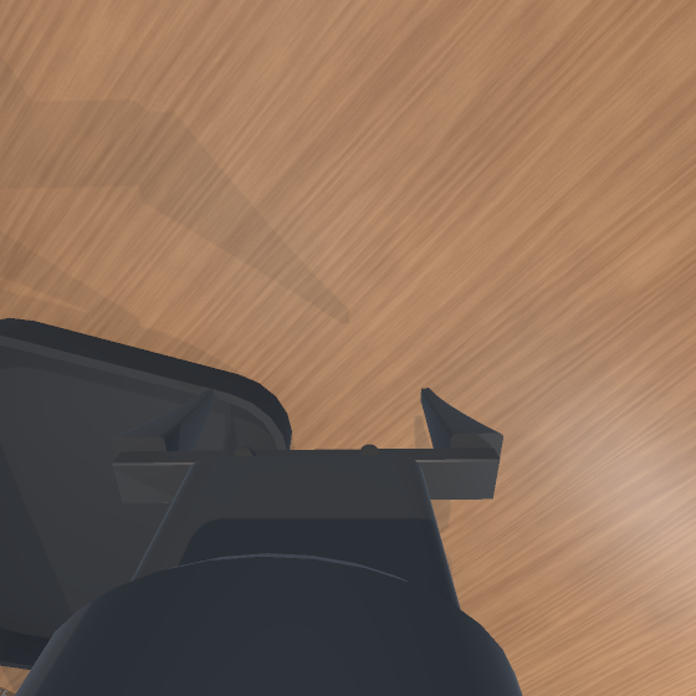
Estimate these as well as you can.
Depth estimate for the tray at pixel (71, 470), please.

19.0 cm

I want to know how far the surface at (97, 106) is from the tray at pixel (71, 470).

15.6 cm

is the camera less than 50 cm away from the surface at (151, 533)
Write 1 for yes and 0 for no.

1

